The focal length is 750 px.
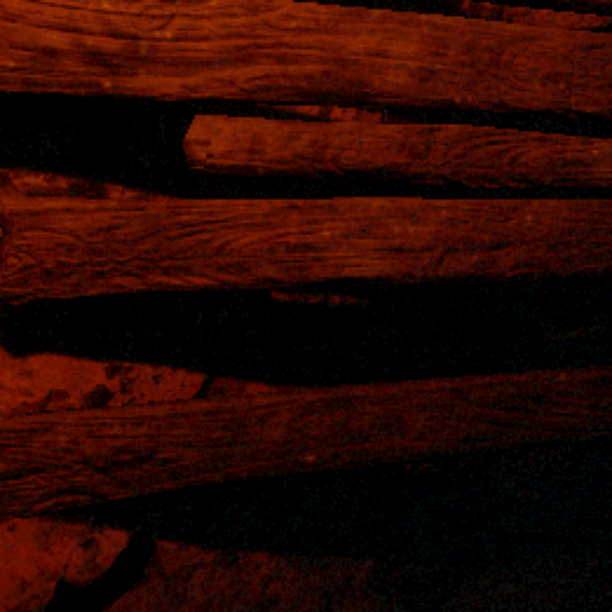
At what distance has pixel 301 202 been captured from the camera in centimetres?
198

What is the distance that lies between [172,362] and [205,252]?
436 millimetres

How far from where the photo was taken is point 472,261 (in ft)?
7.08

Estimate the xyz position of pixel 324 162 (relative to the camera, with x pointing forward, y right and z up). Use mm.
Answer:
(1983, 55, 381)

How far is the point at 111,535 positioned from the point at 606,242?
168 cm

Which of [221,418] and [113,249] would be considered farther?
[221,418]

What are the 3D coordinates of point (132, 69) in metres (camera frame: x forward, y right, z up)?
(1.80, -0.41, 0.56)

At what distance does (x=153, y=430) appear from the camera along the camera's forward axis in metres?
1.95

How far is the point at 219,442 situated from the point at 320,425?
28 centimetres

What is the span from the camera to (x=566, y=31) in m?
2.12

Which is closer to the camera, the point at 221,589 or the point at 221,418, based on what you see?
the point at 221,418

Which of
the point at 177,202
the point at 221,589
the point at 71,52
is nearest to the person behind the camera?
the point at 71,52

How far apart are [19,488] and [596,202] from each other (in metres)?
1.81

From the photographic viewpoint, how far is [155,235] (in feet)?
6.17

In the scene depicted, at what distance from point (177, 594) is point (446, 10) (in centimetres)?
198

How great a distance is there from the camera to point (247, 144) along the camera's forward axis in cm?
191

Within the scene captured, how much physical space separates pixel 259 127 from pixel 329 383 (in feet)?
3.17

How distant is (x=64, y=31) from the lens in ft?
5.70

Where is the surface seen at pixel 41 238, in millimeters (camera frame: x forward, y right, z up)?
(1802, -618, 162)

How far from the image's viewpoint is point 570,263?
2.26 meters

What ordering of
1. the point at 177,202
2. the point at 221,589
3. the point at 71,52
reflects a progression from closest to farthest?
the point at 71,52, the point at 177,202, the point at 221,589

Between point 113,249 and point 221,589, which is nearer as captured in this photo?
point 113,249

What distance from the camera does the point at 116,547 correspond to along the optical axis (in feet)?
6.73
